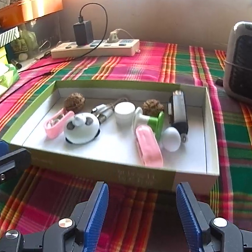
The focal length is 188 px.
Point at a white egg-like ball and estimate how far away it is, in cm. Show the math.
Location: (172, 140)
Opposite edges: (165, 149), (177, 130)
Span in the image = √((177 - 165)² + (149 - 130)²) = 22 px
Actual span ≈ 2.4 cm
Distance from the camera = focal length × actual span / span in the image = 188 × 2.4 / 22 = 20.5 cm
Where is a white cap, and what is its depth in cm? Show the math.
Location: (124, 114)
Opposite edges: (124, 101), (124, 126)
Span in the image = 126 - 101 = 25 px
Actual span ≈ 3.3 cm
Distance from the camera = focal length × actual span / span in the image = 188 × 3.3 / 25 = 24.8 cm
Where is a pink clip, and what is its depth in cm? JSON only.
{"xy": [55, 123], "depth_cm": 23.7}
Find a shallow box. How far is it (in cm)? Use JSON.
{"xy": [197, 173], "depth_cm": 14.5}
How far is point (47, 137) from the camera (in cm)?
23.2
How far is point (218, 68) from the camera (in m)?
0.380
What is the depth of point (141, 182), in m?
0.169
